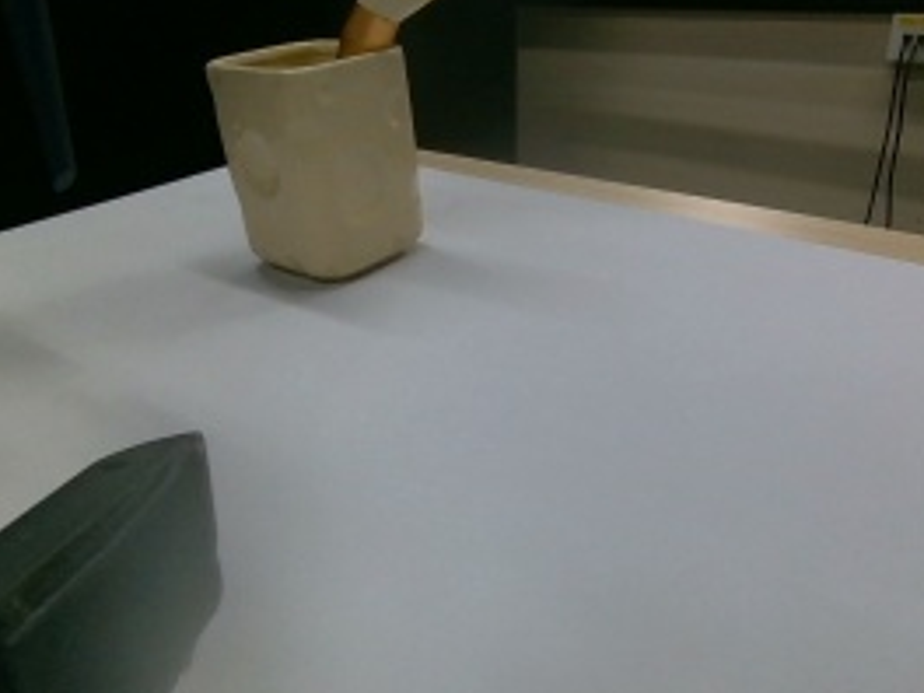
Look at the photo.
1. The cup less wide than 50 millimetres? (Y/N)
N.
